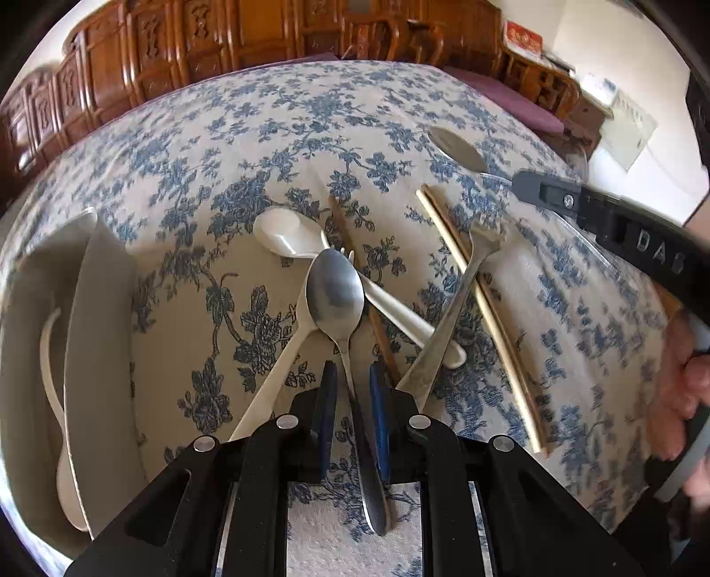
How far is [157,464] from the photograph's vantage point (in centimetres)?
9.8

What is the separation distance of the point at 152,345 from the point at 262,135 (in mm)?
222

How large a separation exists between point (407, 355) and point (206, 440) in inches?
4.03

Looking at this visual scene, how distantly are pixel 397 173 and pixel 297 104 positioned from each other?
0.616 feet

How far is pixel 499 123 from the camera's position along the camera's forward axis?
30.2 centimetres

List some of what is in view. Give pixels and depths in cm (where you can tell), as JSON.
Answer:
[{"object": "white plastic fork handle", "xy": [271, 377], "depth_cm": 12.5}, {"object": "white spoon", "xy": [289, 233], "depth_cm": 14.9}, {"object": "steel fork", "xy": [457, 306], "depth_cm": 14.3}, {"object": "oval steel spoon", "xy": [335, 298], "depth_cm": 14.0}, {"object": "white utensil", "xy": [53, 400]}]

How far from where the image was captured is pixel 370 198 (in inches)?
7.45

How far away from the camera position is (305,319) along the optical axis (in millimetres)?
143

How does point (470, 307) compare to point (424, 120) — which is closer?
point (470, 307)

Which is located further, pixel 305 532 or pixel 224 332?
pixel 224 332

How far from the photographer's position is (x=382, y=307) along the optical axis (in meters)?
0.14

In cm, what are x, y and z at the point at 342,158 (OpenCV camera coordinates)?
(-1.0, -12.4, 21.3)

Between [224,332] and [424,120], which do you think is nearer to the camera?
[224,332]

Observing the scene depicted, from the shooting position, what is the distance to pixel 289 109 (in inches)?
10.36

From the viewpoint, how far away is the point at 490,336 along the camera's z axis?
0.14m

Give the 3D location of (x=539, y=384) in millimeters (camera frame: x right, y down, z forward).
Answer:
(111, 50, 131)

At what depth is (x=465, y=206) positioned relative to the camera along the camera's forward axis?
19.5 cm

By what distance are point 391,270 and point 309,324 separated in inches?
2.29
